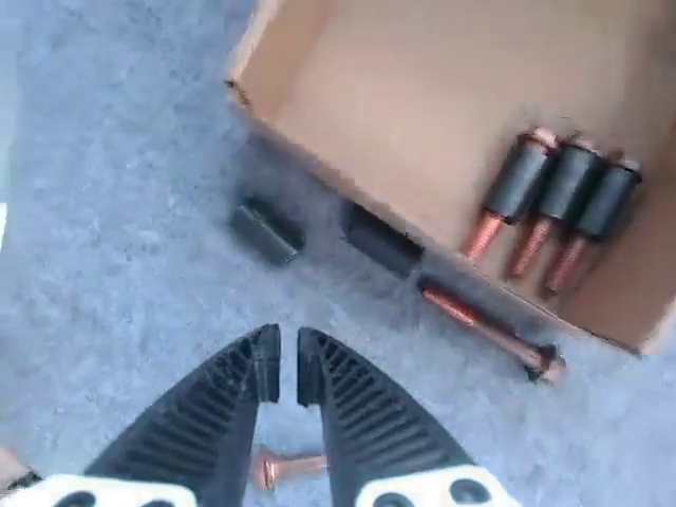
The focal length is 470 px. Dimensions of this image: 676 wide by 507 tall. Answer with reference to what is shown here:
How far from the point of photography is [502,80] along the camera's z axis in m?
0.242

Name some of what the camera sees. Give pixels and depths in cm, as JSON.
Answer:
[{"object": "copper bolt", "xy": [491, 330], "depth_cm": 23.3}]

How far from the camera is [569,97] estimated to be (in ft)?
0.790

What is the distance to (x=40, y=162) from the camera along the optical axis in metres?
0.248

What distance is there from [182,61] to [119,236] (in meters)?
0.095

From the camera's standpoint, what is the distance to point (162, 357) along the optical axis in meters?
0.245

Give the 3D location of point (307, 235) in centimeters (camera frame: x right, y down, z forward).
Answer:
(-1.9, -0.9, 24.4)

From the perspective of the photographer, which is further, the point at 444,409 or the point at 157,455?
the point at 444,409

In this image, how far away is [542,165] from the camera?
0.225 m

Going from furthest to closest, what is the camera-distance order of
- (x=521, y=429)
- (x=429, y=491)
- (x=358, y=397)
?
1. (x=521, y=429)
2. (x=358, y=397)
3. (x=429, y=491)

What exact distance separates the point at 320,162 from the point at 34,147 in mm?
165

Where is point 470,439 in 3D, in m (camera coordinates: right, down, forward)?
(0.063, 0.094, 0.241)

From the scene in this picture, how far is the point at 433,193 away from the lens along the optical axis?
242mm

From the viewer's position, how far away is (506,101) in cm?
24.2

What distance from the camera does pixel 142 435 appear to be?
83mm

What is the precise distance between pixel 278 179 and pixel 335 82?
57 mm

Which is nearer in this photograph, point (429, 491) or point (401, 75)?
point (429, 491)

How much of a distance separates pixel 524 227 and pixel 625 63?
0.318ft
